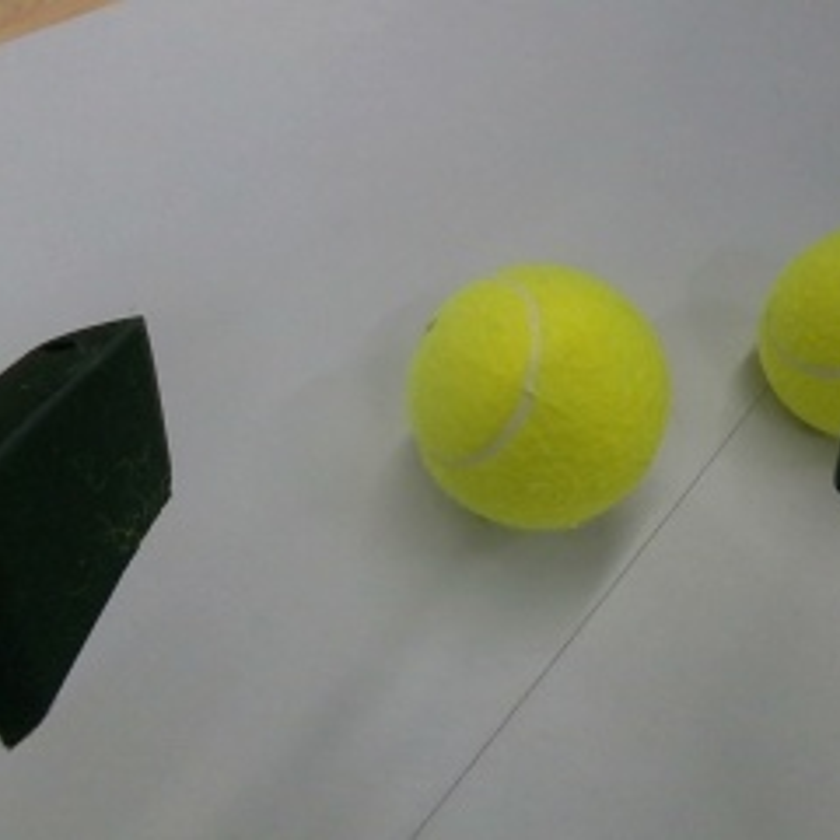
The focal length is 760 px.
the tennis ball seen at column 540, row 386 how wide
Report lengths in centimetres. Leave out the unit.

6.1

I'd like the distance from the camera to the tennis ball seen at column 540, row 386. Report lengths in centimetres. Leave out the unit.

16.5

